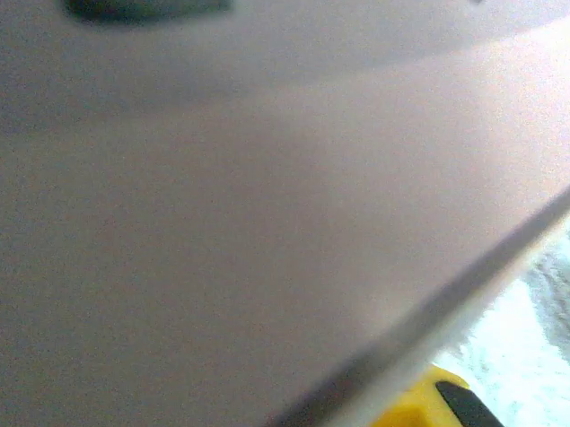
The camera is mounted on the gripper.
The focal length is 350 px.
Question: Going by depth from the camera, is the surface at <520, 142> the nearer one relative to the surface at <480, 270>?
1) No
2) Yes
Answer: 1) No

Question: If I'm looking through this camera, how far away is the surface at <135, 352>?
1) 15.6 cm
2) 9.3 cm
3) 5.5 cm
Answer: 2) 9.3 cm

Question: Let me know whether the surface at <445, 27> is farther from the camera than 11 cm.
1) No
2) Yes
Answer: 2) Yes

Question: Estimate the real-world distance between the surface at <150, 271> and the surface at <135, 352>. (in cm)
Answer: 2.2 cm

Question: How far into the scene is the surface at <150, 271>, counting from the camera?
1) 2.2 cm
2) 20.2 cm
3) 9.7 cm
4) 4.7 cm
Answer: 3) 9.7 cm

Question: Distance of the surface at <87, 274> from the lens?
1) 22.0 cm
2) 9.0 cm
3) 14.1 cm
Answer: 2) 9.0 cm

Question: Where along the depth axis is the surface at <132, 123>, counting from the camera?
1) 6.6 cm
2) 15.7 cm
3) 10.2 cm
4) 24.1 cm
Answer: 3) 10.2 cm

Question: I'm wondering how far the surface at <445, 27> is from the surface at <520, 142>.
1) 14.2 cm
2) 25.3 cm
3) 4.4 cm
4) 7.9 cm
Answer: 4) 7.9 cm

